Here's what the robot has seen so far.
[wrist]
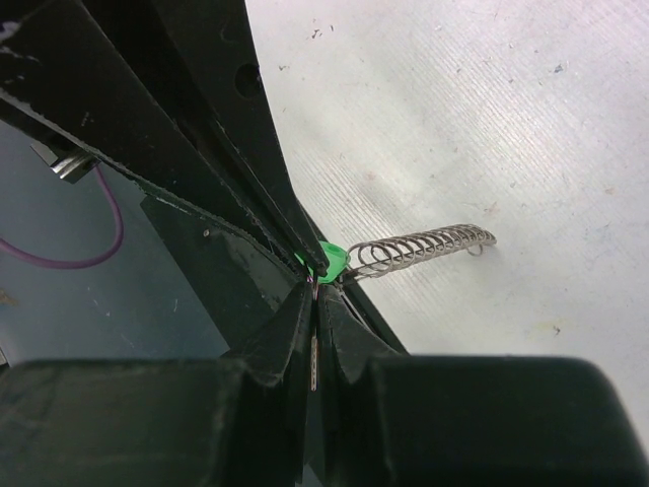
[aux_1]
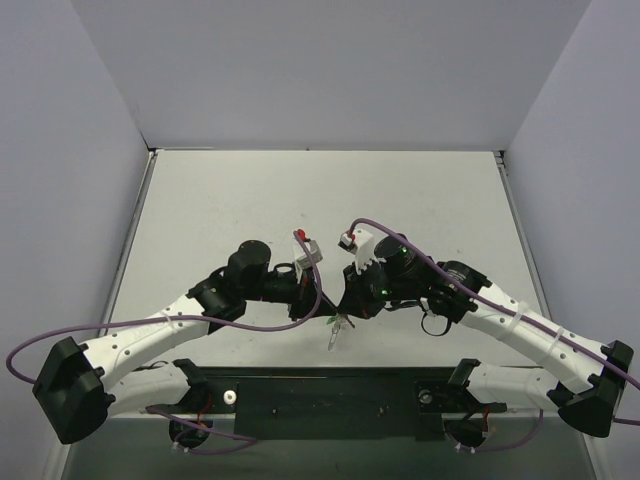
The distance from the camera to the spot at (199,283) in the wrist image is 432 millimetres.
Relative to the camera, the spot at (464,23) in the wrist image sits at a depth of 306 millimetres.
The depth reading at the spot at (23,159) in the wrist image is 544 millimetres.
